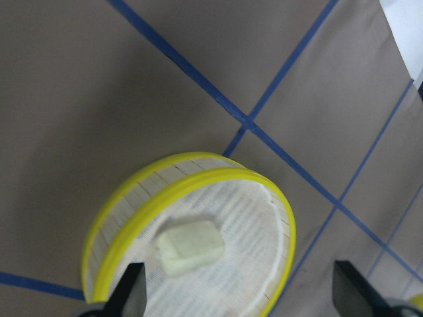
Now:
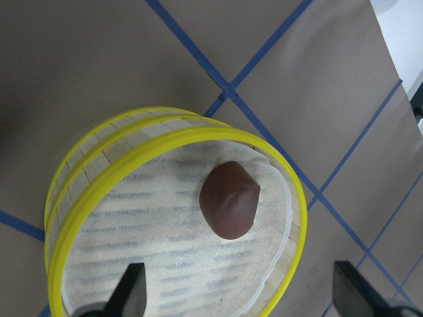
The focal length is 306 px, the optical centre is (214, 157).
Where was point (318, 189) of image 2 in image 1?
[338, 199]
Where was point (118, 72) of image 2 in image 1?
[139, 127]
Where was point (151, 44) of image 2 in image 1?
[168, 92]
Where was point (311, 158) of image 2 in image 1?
[329, 171]
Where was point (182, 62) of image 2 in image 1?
[200, 104]
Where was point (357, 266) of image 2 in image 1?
[375, 261]
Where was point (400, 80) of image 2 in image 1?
[412, 80]
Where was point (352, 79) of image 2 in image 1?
[366, 88]
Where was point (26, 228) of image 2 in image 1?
[63, 291]
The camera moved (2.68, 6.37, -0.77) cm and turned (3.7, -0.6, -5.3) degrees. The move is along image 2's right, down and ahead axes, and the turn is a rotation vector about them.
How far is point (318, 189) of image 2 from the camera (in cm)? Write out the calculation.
Match in image 1: (338, 199)
Lens distortion: small
Corrected for the turn = (338, 199) rotated by (-3.7, 0.6, 5.3) degrees = (338, 231)
Disparity in y = 231 - 189 = 42 px
Pixels from centre = 231 - 157 = 74 px
Depth = (focal length * move down - pixels from centre * move ahead) / disparity = (306 * 6.37 - 74 * (-0.77)) / 42 = (1949.22 - (-56.98)) / 42 = 2006.2 / 42 = 47.8 cm
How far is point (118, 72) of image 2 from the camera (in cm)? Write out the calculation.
Match in image 1: (139, 127)
Lens distortion: small
Corrected for the turn = (139, 127) rotated by (-3.7, 0.6, 5.3) degrees = (145, 140)
Disparity in y = 140 - 72 = 68 px
Pixels from centre = 140 - 157 = -17 px
Depth = (focal length * move down - pixels from centre * move ahead) / disparity = (306 * 6.37 - (-17) * (-0.77)) / 68 = (1949.22 - 13.09) / 68 = 1936.13 / 68 = 28.5 cm
